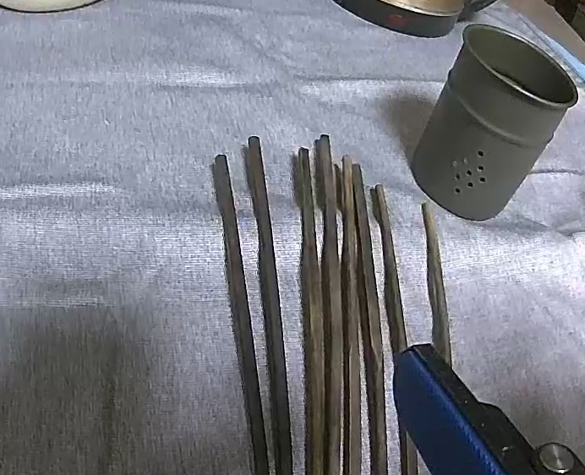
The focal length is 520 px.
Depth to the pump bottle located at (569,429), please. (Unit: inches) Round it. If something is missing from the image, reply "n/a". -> n/a
what depth is the grey tablecloth located at (20,226) at
(Unit: inches) Round it. If something is missing from the image, reply "n/a". -> About 9 in.
Give me the depth of the dark wooden chopsticks located at (331,361). (Unit: inches) Round it. If something is missing from the image, reply "n/a". -> Estimated at 9 in.
Locate the perforated grey metal holder and estimate the distance from the camera (inches). If something is missing from the image, reply "n/a". -> (490,127), 11 in
